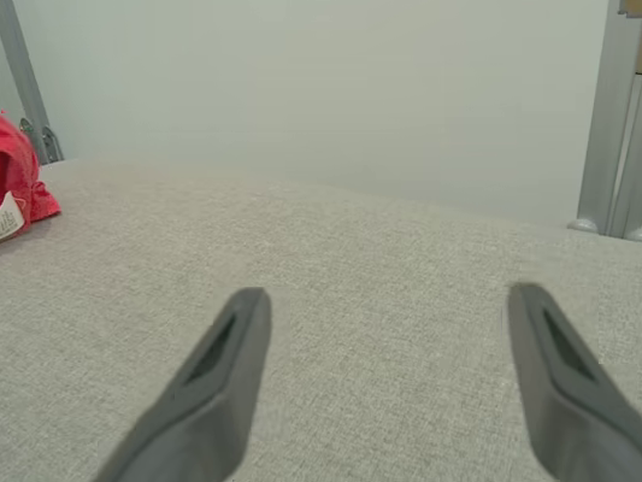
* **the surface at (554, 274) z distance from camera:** 13.6 inches
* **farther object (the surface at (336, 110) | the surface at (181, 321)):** the surface at (336, 110)
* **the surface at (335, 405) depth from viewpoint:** 10.3 inches
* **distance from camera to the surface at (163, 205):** 18.8 inches
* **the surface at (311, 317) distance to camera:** 12.5 inches
